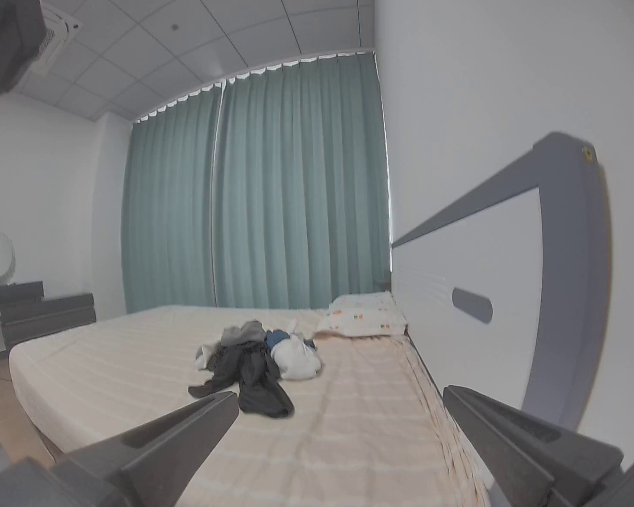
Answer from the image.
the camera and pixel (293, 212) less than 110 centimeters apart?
nope
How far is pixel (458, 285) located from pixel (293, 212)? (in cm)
about 177.5 centimeters
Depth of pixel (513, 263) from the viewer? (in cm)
about 20.2 centimeters
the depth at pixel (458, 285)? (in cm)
about 37.2 centimeters
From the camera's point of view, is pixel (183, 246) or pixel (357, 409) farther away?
pixel (183, 246)
